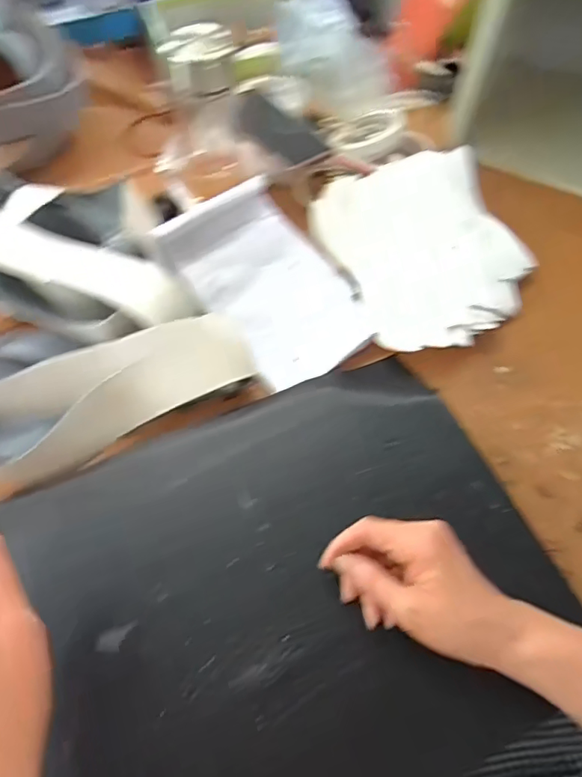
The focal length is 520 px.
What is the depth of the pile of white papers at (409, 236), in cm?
59.7
